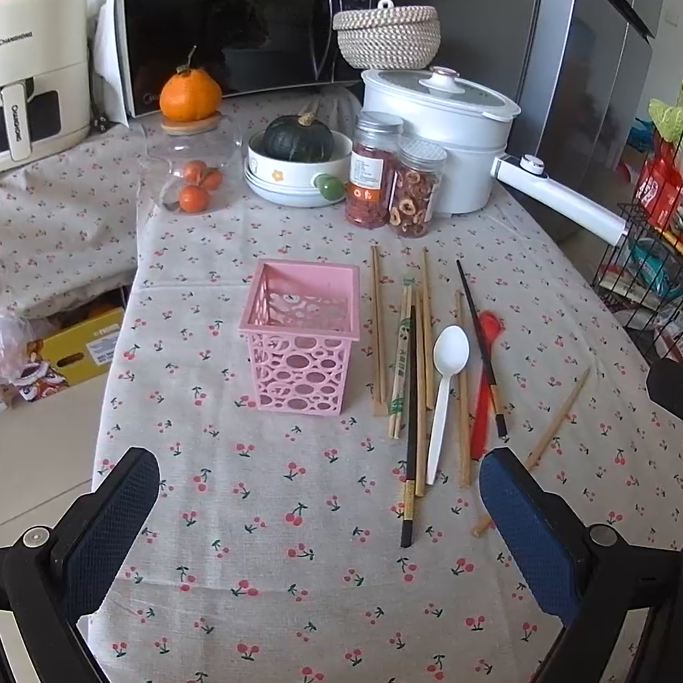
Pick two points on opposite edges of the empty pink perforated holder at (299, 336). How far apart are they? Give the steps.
Physical size ≈ 11.8 cm
Edges: (294, 412), (304, 261)
Apparent size = √((304 − 294)² + (412 − 261)²) = 151 px
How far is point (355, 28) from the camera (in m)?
0.459
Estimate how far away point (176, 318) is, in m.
0.382
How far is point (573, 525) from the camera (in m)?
0.062
